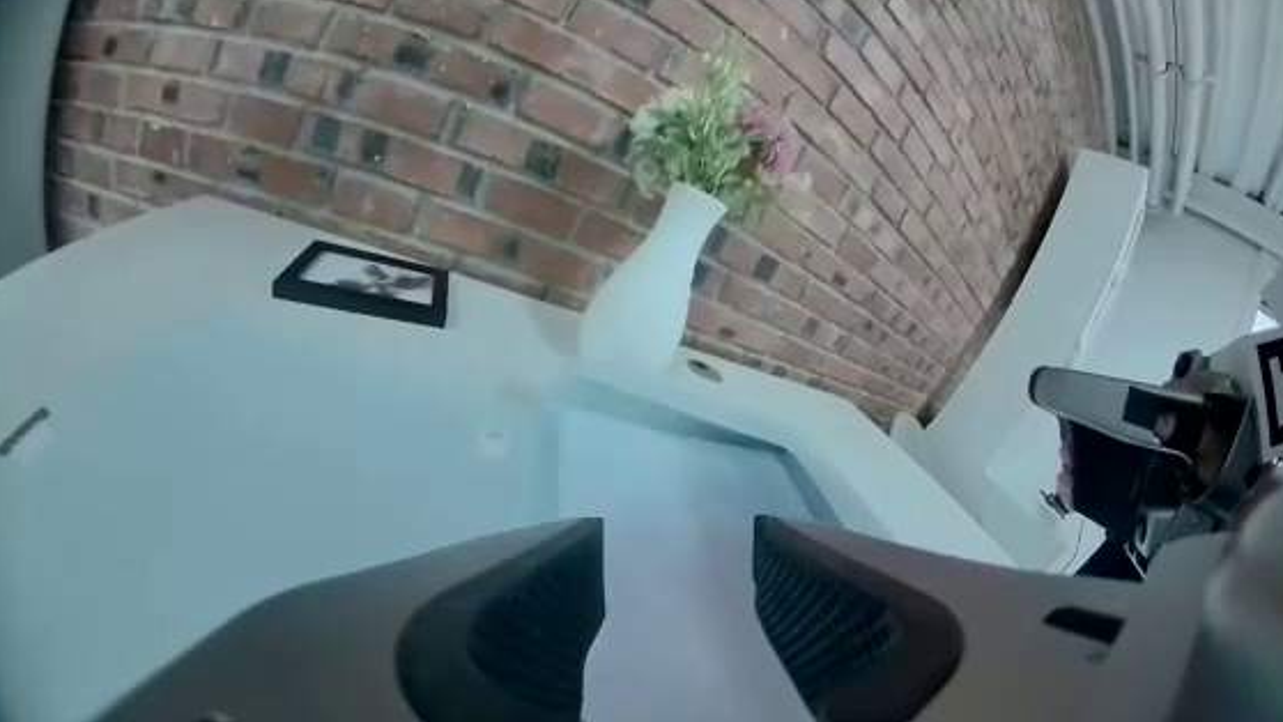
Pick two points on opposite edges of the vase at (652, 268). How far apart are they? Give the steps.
True span ≈ 18.2 cm
Endpoints: (620, 365), (681, 184)
Span in pixels = √((681 - 620)² + (365 - 184)²) = 191 px
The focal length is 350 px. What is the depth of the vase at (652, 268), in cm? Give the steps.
Distance from the camera = focal length · true span / span in pixels = 350 · 18.2 / 191 = 33.4 cm
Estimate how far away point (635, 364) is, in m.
0.345
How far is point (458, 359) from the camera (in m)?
0.260
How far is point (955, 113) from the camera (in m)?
0.549
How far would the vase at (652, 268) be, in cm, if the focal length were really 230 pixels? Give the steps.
Distance from the camera = focal length · true span / span in pixels = 230 · 18.2 / 191 = 21.9 cm
